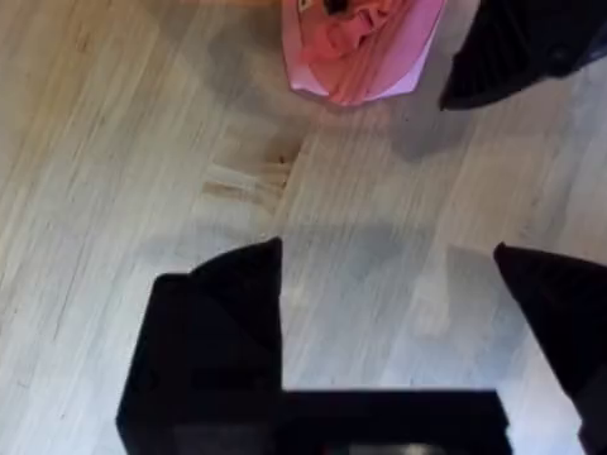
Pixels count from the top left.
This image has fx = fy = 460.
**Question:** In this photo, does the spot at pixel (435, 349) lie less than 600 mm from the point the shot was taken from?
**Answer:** yes

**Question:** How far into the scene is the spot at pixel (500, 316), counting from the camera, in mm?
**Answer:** Roughly 268 mm.

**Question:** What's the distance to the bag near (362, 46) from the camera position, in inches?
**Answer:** About 10.0 in.

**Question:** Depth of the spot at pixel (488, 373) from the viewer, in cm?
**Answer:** It's roughly 26.4 cm from the lens.

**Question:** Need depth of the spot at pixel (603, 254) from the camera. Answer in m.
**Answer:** Roughly 0.273 m from the viewpoint.

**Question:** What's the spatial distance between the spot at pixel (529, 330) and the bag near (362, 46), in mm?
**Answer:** They're about 185 mm apart.

